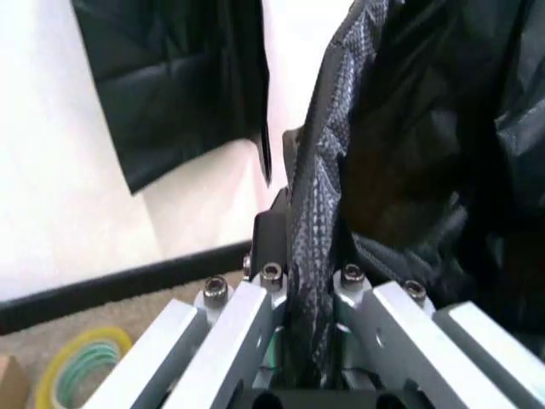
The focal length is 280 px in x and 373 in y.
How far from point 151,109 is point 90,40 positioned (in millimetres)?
87

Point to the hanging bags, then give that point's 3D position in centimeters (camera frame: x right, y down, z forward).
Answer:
(169,77), at (-13.9, -13.0, 37.7)

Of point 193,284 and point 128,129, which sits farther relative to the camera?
point 193,284

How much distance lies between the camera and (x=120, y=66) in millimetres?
334

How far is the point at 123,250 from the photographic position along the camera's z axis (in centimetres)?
50.3

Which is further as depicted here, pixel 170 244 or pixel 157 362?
pixel 170 244

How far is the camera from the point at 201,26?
38.2 cm

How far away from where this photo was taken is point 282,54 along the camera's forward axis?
1.370ft

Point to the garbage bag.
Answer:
[409, 154]

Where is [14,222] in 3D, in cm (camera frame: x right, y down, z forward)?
(-38.6, 2.0, 40.9)

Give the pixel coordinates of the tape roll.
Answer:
(81, 365)

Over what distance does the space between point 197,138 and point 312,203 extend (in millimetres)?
371

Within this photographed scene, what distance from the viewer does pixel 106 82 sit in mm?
330

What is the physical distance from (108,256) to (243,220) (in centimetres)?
25.1

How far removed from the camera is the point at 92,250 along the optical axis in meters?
0.48

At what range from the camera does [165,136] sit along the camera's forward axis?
0.39 meters

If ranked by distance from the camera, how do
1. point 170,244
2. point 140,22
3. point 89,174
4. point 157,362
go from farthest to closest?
point 170,244
point 89,174
point 140,22
point 157,362

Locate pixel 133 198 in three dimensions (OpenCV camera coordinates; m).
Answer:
(-0.236, -0.008, 0.470)

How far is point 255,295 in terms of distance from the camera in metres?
0.08

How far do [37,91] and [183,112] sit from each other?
0.584 feet
